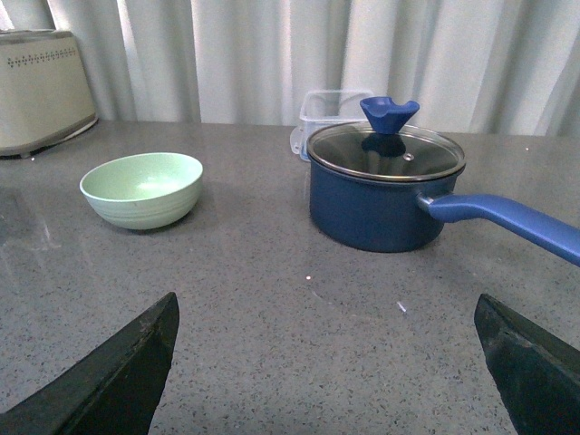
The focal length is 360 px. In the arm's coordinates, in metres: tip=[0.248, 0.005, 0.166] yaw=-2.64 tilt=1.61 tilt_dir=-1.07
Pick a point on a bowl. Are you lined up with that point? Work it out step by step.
Bowl: at (115, 185)
Spot straight below the gripper: below the image
Gap right in the image ≈ -0.226 m
Gap up in the image ≈ 0.330 m
Image right, in the arm's axes = (cos(yaw), sin(yaw)) = (cos(-2.64), sin(-2.64)) = (-0.877, -0.481)
Image up, in the arm's axes = (-sin(yaw), cos(yaw)) = (0.481, -0.877)
Move = gap right × image right + gap up × image up = -0.226 × (-0.877, -0.481) + 0.330 × (0.481, -0.877) = (0.357, -0.181) m
Goal = tip + move = (0.248, 0.005) + (0.357, -0.181) = (0.605, -0.176) m
Length of the move = √(0.357² + (-0.181)²) = 0.400 m
Lined up (within 0.02 m)? 0.400 ≥ 0.02, so no
